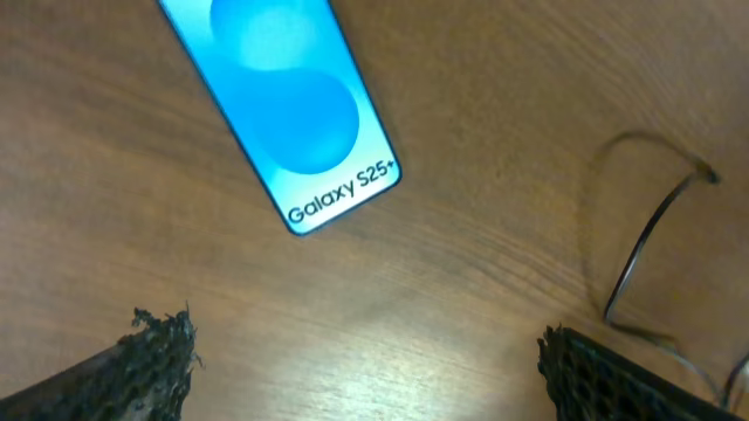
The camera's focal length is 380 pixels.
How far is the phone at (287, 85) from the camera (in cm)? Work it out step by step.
True span ≈ 7.4 cm
Edges: (227, 121), (349, 50)
Span in the image = sqrt((349 - 227)^2 + (121 - 50)^2) = 141 px
Distance = focal length * true span / span in the image = 380 * 7.4 / 141 = 19.9 cm
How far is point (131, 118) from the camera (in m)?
0.18
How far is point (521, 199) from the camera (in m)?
0.28
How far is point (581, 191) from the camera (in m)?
0.29
